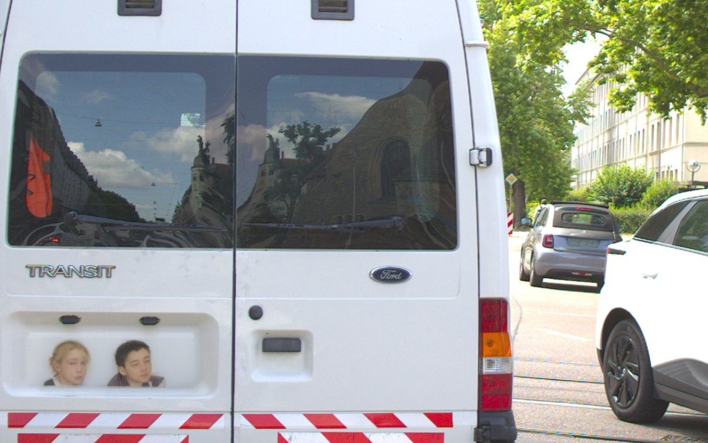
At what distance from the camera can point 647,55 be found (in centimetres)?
6512

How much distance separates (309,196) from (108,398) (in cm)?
262

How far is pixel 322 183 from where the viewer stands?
27.8 feet

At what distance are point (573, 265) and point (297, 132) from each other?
23.3m

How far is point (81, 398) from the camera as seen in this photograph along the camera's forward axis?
19.4 feet

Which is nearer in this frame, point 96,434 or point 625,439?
point 96,434

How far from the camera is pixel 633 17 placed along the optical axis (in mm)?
49520

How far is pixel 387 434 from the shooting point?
598 cm

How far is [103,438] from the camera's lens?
5.88m

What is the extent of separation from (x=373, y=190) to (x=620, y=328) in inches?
139

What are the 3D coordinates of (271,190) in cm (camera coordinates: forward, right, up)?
(852, -38, 14)

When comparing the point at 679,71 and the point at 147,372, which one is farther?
the point at 679,71

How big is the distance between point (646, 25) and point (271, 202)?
2010 inches

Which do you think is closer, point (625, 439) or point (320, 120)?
point (320, 120)

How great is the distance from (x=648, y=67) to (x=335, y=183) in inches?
2274

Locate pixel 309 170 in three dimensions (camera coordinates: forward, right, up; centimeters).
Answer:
(846, -21, 23)

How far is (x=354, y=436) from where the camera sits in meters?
5.90

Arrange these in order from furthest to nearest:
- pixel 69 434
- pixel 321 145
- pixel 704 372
1. pixel 704 372
2. pixel 321 145
3. pixel 69 434

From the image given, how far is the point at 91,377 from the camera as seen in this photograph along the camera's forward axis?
5.92 metres

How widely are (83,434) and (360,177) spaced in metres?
2.90

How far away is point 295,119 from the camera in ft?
27.5

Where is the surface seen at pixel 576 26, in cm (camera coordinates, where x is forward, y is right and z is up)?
(5812, 709, 615)

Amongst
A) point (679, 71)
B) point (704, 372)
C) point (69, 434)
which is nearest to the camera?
point (69, 434)
